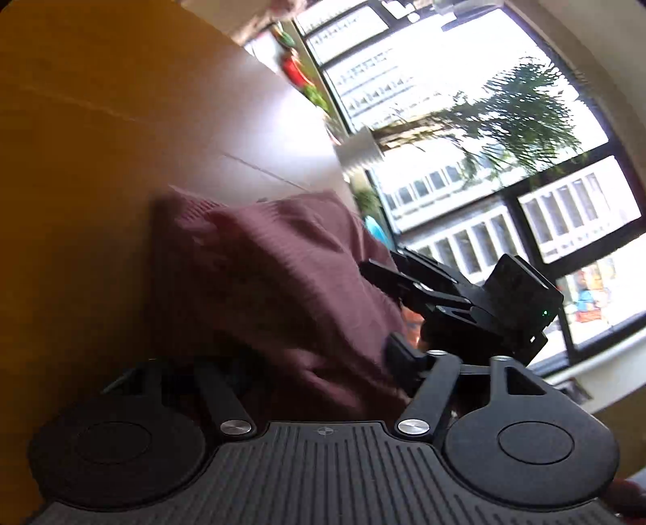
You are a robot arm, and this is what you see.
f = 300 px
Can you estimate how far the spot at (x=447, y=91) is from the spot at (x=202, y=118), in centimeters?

241.1 centimeters or so.

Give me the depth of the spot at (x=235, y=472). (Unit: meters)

Roughly 0.047 meters.

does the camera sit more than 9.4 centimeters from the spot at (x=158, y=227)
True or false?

true

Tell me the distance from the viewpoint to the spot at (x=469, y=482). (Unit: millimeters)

Roughly 41 millimeters from the viewpoint.

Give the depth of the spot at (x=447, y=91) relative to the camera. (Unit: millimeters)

Depth: 1948 millimeters.

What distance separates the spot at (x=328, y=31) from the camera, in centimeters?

Approximately 266.1 centimeters.

